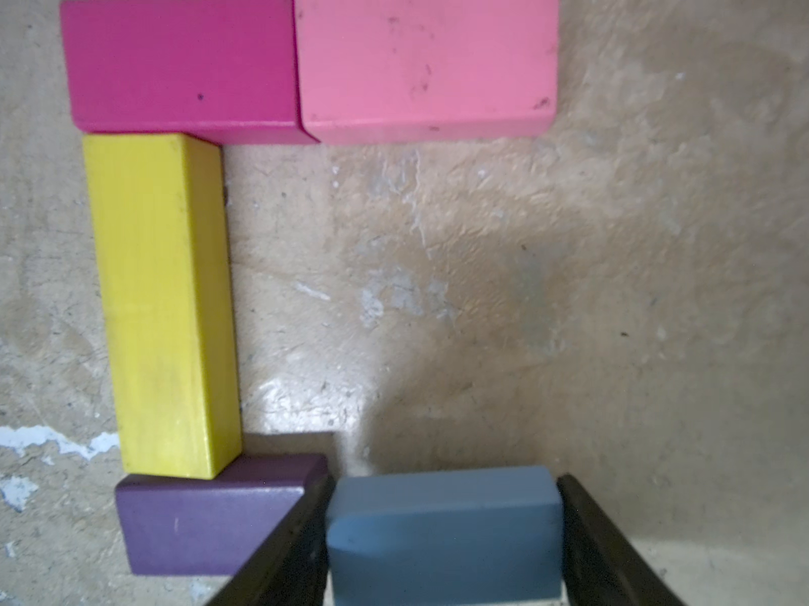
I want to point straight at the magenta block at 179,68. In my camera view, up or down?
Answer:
Up.
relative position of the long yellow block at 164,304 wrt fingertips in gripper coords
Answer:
Left by 3.0 inches, up by 1.8 inches, forward by 0.8 inches.
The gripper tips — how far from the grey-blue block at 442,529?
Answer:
0.6 inches.
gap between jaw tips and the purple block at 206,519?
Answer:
2.8 inches.
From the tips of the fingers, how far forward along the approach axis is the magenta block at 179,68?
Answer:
1.3 inches.
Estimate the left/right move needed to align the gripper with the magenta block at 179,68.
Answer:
Left by 2.5 inches.
